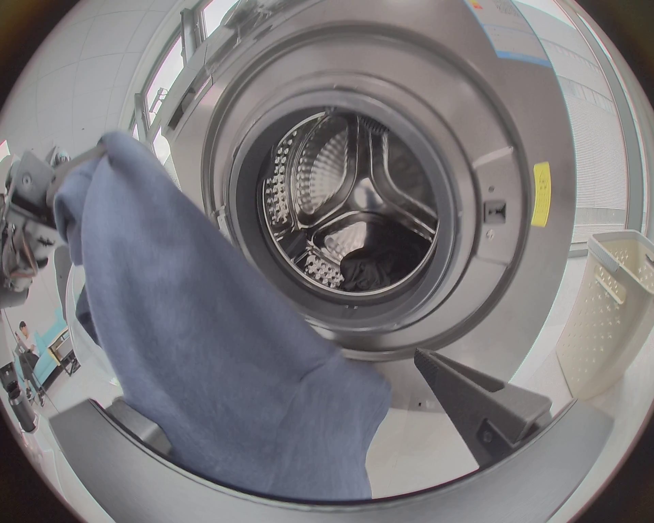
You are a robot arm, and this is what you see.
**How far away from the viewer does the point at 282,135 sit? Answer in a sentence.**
The point at 282,135 lies at roughly 216 millimeters from the camera.

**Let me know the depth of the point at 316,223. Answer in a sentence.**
The point at 316,223 is at a depth of 556 millimeters.

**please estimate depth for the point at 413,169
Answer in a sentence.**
The estimated depth of the point at 413,169 from the camera is 370 millimeters.

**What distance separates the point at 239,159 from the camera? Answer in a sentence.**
The depth of the point at 239,159 is 205 millimeters.

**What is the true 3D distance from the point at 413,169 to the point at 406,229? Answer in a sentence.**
A straight line from the point at 413,169 to the point at 406,229 would be 150 millimeters long.

